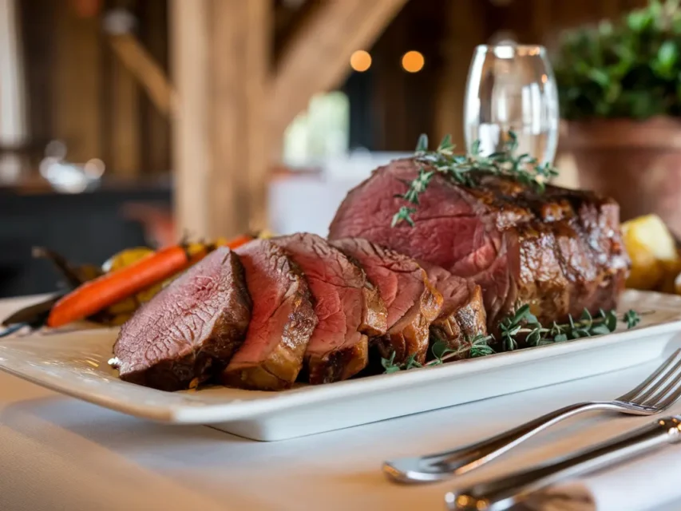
### So how far away from us is the silver fork near (505,441) in this picture (centimetres)?
About 63.5 centimetres

### Can you tell how far the wine glass bowl near (512,101) is from the camera (centimetres)?
About 100.0 centimetres

### Any idea how far the silver fork near (505,441) is from the roasted carrot near (118,284) (centimetres)?
About 38.8 centimetres

### which is nearer, the roasted carrot near (118,284) or the spot at pixel (458,333)
The spot at pixel (458,333)

### Assess if the spot at pixel (548,252) is at a larger distance from the camera than the spot at pixel (361,420). Return a boolean.
True

### Given 30 centimetres, is the spot at pixel (184,382) nearer the camera than that? Return a boolean.
False

